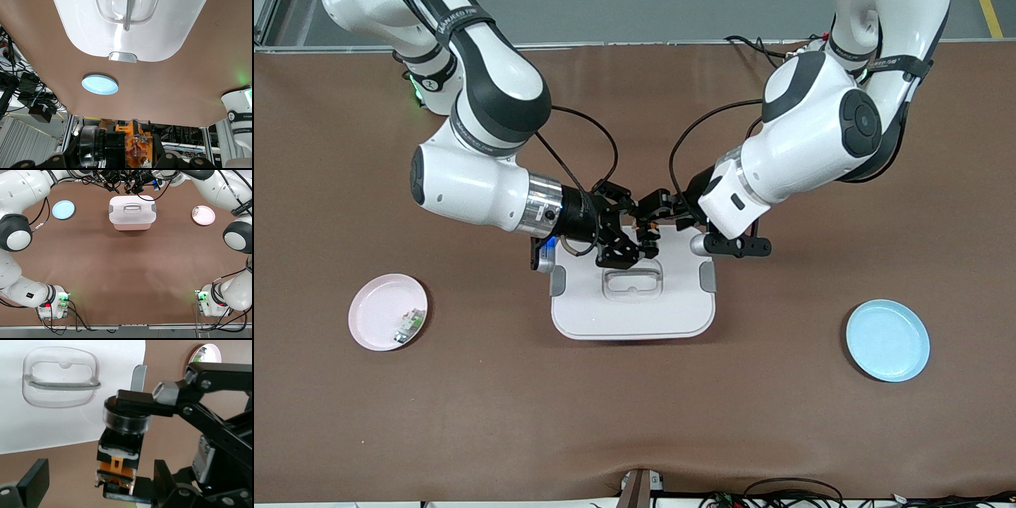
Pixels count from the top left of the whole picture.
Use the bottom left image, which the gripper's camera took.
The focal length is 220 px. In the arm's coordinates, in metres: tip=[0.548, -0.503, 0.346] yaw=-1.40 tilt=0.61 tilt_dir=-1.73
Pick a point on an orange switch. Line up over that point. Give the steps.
Orange switch: at (120, 449)
Spot straight below the gripper: (101, 474)
Error right in the picture ≈ 0.005 m
Error up in the picture ≈ 0.030 m
Picture right, in the arm's axes = (cos(yaw), sin(yaw)) = (cos(-1.40), sin(-1.40)) = (0.170, -0.985)
Picture up, in the arm's axes = (-sin(yaw), cos(yaw)) = (0.985, 0.170)
Move = error right * picture right + error up * picture up = 0.005 * (0.170, -0.985) + 0.030 * (0.985, 0.170) = (0.030, 0.000) m
Target = tip + move = (0.548, -0.503) + (0.030, 0.000) = (0.578, -0.503) m
Length of the move = sqrt(0.030^2 + 0.000^2) = 0.030 m
Already lined up (within 0.02 m)? 0.030 >= 0.02, so no
